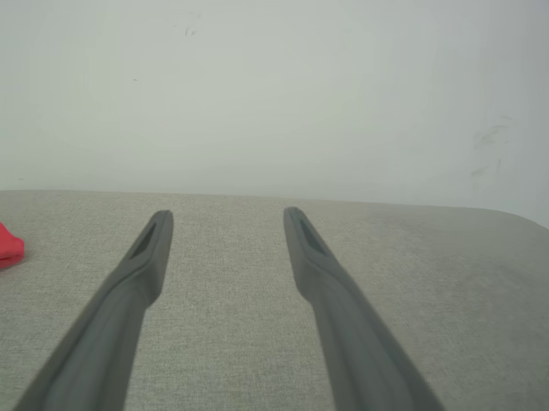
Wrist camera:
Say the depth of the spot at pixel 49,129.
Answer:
about 0.520 meters
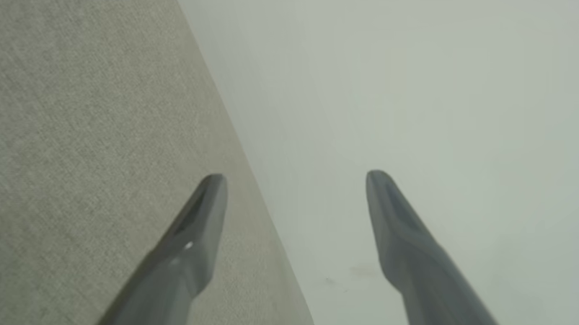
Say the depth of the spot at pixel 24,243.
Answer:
about 0.161 meters
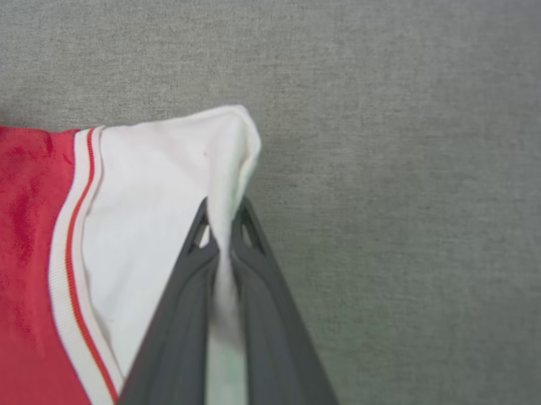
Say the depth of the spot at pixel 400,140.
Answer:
about 0.155 meters
